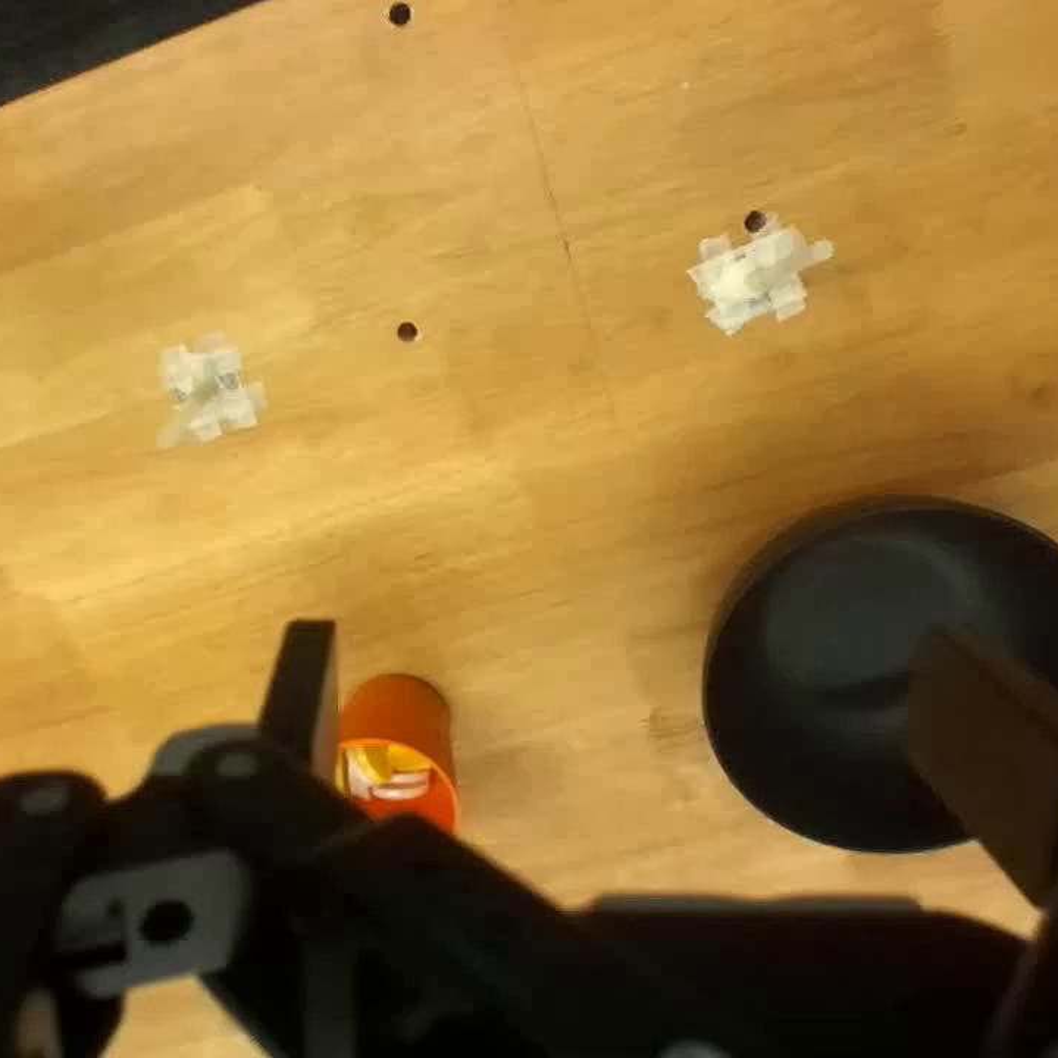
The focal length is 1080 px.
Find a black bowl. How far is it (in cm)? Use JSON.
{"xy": [841, 645], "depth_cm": 52.6}
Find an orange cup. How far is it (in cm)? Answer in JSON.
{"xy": [397, 704], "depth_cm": 53.4}
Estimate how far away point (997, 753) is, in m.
0.138
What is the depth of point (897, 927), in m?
0.094
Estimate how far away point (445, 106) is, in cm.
46.5
